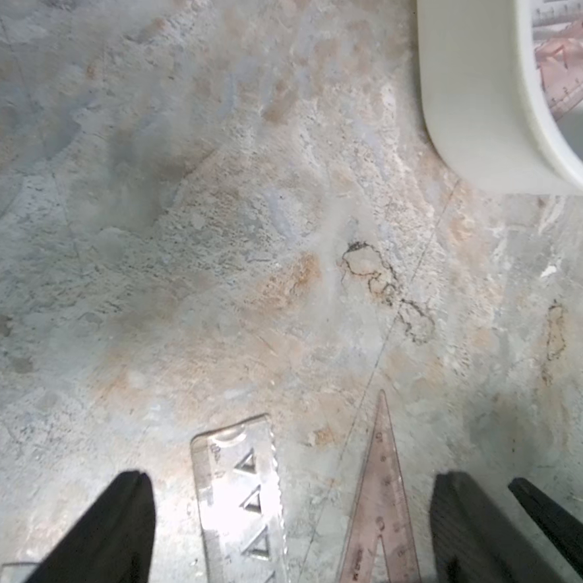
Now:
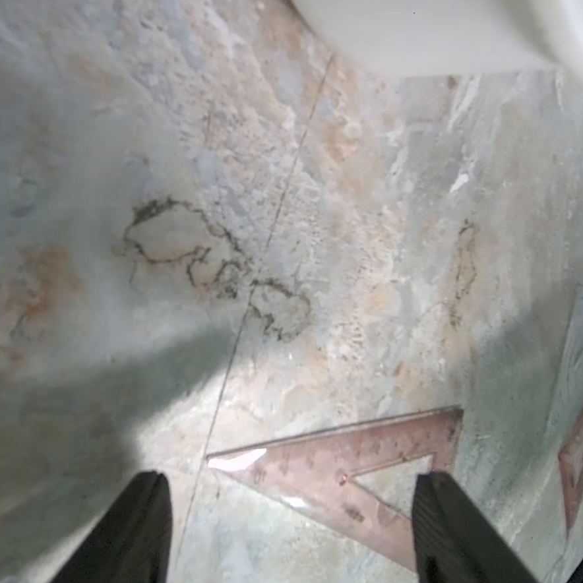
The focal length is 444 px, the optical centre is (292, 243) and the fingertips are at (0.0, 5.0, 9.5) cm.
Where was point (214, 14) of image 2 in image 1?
[397, 156]
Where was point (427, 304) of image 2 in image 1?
[521, 355]
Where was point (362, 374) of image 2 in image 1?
[468, 389]
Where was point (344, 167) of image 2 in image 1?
[462, 244]
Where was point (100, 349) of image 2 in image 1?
[323, 311]
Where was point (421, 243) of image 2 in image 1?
[516, 307]
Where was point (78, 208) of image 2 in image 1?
[325, 238]
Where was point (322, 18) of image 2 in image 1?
[453, 159]
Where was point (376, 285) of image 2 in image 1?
[481, 327]
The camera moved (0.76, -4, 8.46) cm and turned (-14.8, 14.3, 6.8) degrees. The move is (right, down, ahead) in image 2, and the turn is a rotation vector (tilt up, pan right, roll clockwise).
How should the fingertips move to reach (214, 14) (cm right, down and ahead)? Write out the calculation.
Same point in image 1: (397, 156)
Lens distortion: small
Without the rotation = (397, 156) rotated by (14.8, -14.3, -6.8) degrees = (269, 25)
Parallax in x = 269 - 214 = 55 px
Pixels from centre = 269 - 292 = -23 px
Depth = (focal length · move right - pixels from centre · move ahead) / parallax = (444 · 0.76 - (-23) · 8.46) / 55 = (337.44 - (-194.58)) / 55 = 532.02 / 55 = 9.7 cm
Right of the camera ≈ -1.7 cm
Down from the camera ≈ -4.7 cm
Offset = (right, down, depth) - fingertips = (-1.7, -4.7, 9.7) - (0.0, 5.0, 9.5) = (-1.7, -9.7, 0.2) cm
Would closing now pinch that exact spot? no
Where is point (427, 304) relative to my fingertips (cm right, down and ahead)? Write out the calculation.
Same point in image 1: (521, 355)
Lens distortion: small, but non-square pixels can throw off triangulation
Depth by eye ≈ 16.0 cm
Right of the camera = (x - centre x) · depth / focal length = (427 - 292) · 16.0 / 444 = 4.9 cm
Down from the camera = (y - centre y) · depth / focal length = (304 - 243) · 16.0 / 444 = 2.2 cm
Offset = (right, down, depth) - fingertips = (4.9, 2.2, 16.0) - (0.0, 5.0, 9.5) = (4.9, -2.8, 6.5) cm
Would closing now pinch that exact spot? no
